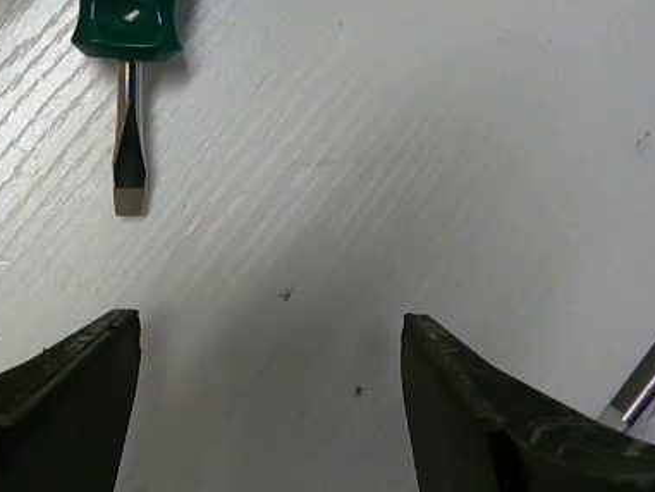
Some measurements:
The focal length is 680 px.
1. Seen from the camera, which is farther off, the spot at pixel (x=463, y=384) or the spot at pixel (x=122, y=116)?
the spot at pixel (x=122, y=116)
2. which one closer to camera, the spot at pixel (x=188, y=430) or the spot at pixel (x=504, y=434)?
the spot at pixel (x=504, y=434)
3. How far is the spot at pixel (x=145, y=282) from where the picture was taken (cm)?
17.3 cm
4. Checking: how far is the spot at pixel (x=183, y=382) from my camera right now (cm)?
17.8 cm
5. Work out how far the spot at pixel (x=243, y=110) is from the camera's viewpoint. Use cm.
17.4 cm
